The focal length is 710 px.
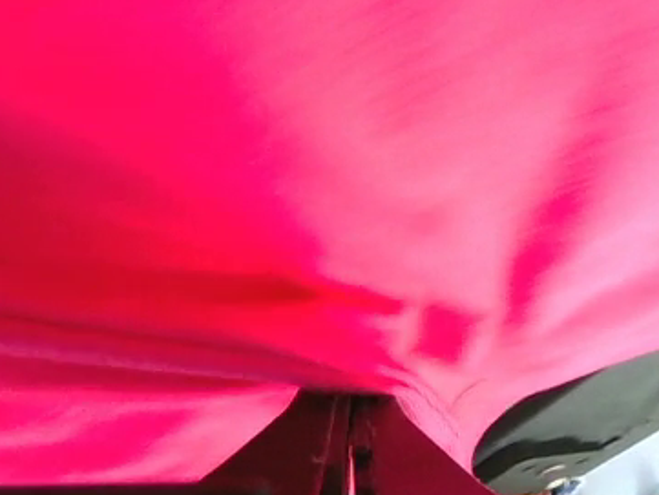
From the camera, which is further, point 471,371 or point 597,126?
point 471,371

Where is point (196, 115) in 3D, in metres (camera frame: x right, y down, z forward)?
(-0.019, -0.019, 0.103)

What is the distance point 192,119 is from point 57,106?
0.018 m

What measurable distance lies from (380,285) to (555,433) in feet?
0.674

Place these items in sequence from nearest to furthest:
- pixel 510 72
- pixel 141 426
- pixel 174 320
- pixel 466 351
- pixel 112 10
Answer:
1. pixel 112 10
2. pixel 510 72
3. pixel 174 320
4. pixel 141 426
5. pixel 466 351

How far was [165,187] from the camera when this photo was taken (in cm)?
11.3

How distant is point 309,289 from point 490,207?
39 millimetres

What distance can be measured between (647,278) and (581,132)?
68 millimetres

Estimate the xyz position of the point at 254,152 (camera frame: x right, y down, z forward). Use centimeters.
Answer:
(-1.2, -1.5, 11.2)

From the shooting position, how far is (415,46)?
0.339 feet

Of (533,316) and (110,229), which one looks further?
(533,316)

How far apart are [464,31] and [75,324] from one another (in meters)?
0.084

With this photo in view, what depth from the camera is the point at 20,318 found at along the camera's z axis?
0.126 m

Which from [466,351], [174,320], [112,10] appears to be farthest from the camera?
[466,351]

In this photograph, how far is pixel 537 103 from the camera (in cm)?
11.6

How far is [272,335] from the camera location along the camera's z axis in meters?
0.141

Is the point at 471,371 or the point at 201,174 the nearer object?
the point at 201,174

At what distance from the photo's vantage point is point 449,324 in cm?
16.7

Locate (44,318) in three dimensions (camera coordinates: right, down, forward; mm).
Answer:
(-50, 13, 127)

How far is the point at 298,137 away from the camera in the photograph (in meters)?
0.112

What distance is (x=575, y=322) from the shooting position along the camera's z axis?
18.4 centimetres

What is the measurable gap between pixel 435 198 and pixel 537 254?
35mm

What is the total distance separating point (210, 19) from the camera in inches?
3.59
